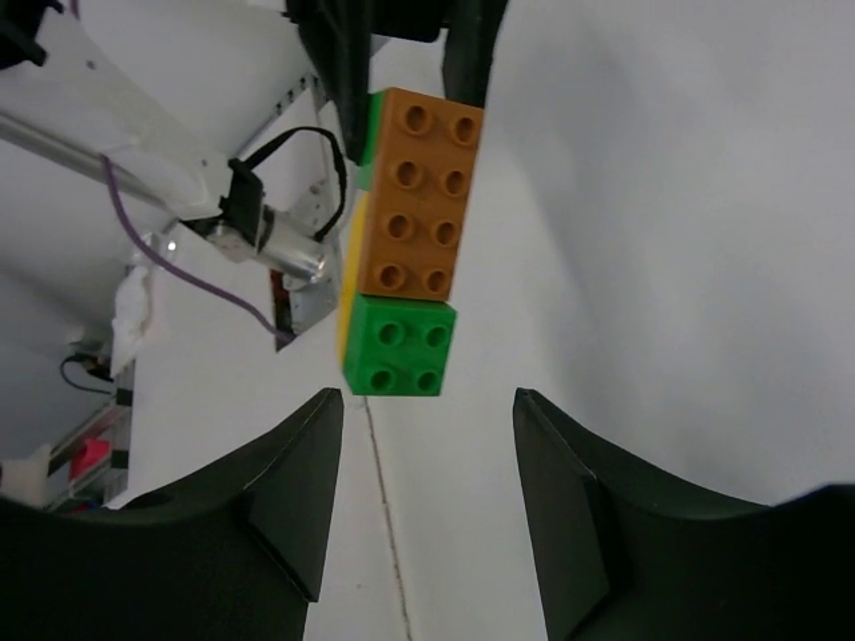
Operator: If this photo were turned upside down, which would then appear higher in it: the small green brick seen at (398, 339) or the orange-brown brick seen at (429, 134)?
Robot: The small green brick
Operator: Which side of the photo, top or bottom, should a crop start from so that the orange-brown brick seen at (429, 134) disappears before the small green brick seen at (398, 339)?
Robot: Top
